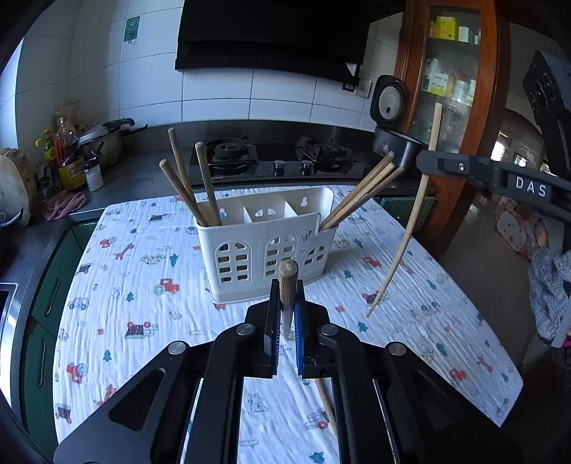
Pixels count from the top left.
Question: Could you estimate how far the point at x=414, y=86 is from the camera? In cm, please. Answer in JSON.
Answer: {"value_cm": 92}

Question: Estimate, in the real 3D scene, the distance from the point at x=223, y=374 to the point at x=145, y=241. In cm, please. Answer in JSON.
Answer: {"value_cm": 43}

Question: ok so the point at x=145, y=241 and the point at x=270, y=74, which one is further away from the camera in this shot
Answer in JSON.
Answer: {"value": "point at x=270, y=74"}

Question: Estimate the distance from the camera to the point at x=231, y=103. In cm, please. Answer in JSON.
Answer: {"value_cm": 90}

Question: need distance the point at x=231, y=103 to the point at x=287, y=55
In cm, please. Answer in JSON.
Answer: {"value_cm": 36}

